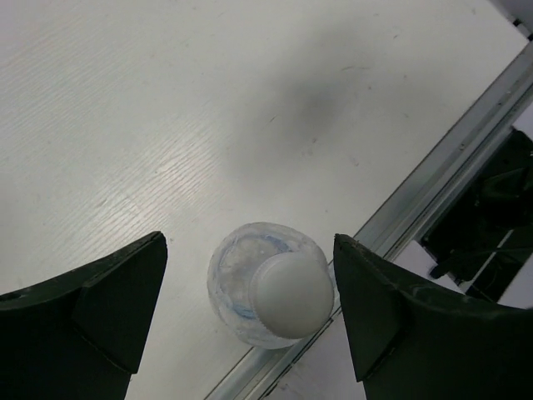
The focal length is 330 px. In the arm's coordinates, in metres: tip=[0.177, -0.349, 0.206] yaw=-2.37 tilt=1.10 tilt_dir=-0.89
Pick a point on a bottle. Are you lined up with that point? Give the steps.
Bottle: at (269, 279)
Where the gripper would land if lowered straight down: (248, 239)
Error right in the picture ≈ 0.003 m
Error up in the picture ≈ -0.017 m
Picture right, in the arm's axes = (cos(yaw), sin(yaw)) = (cos(-2.37), sin(-2.37)) = (-0.717, -0.697)
Picture up, in the arm's axes = (-sin(yaw), cos(yaw)) = (0.697, -0.717)
Move = error right × picture right + error up × picture up = 0.003 × (-0.717, -0.697) + (-0.017) × (0.697, -0.717) = (-0.014, 0.010) m
Target = tip + move = (0.177, -0.349) + (-0.014, 0.010) = (0.163, -0.339) m
Length of the move = √((-0.014)² + 0.010²) = 0.017 m
Lined up (within 0.02 m)? 0.017 < 0.02, so yes
